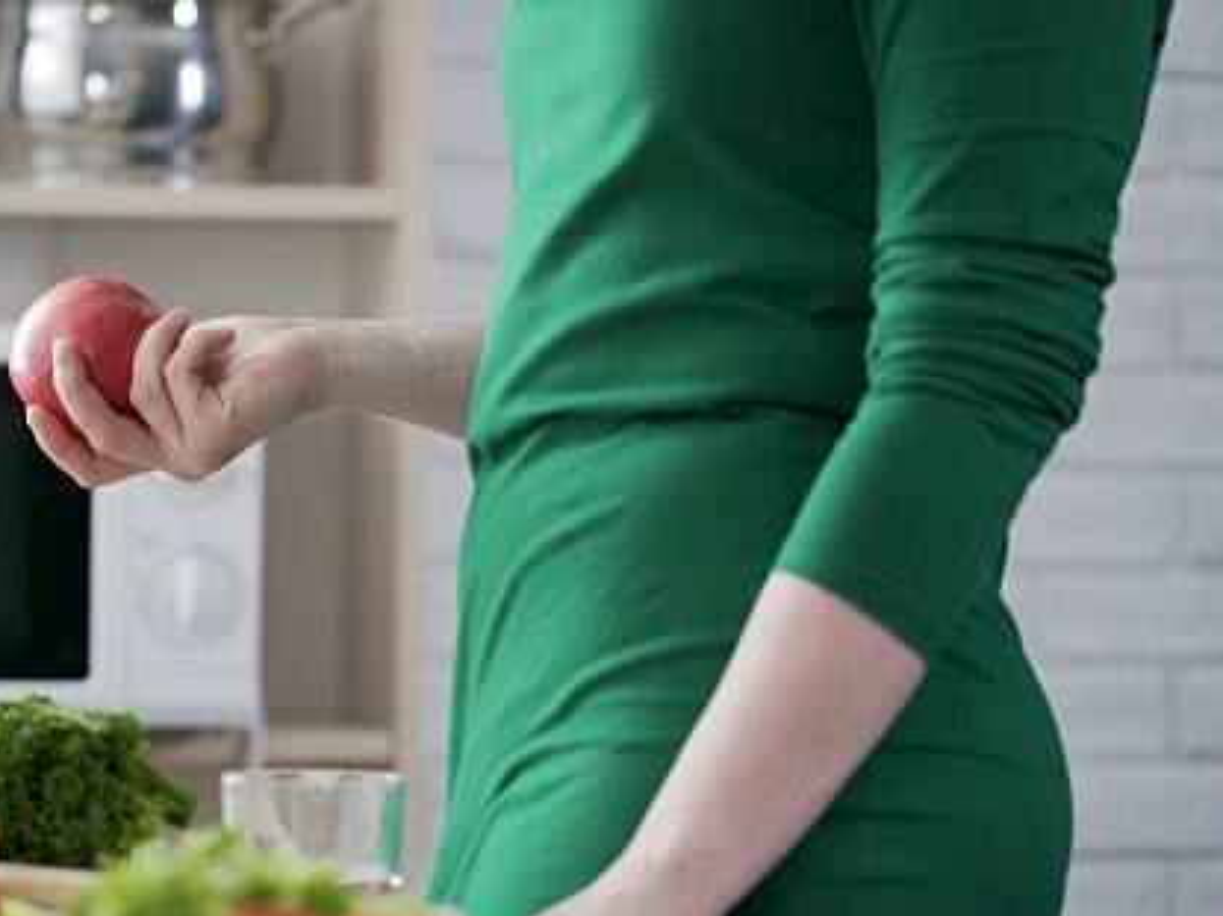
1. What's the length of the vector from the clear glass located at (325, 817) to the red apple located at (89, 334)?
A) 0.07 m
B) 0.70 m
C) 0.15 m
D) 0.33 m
D) 0.33 m
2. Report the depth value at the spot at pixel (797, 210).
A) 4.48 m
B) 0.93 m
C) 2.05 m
C) 2.05 m
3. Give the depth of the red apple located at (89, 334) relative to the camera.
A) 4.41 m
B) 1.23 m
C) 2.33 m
C) 2.33 m
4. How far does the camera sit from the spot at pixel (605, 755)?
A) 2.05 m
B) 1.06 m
A) 2.05 m
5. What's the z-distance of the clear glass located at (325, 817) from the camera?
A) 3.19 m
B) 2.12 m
B) 2.12 m
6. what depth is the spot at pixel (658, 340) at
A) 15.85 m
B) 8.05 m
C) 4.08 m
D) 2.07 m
D) 2.07 m
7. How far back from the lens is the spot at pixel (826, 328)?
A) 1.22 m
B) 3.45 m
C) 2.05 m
C) 2.05 m
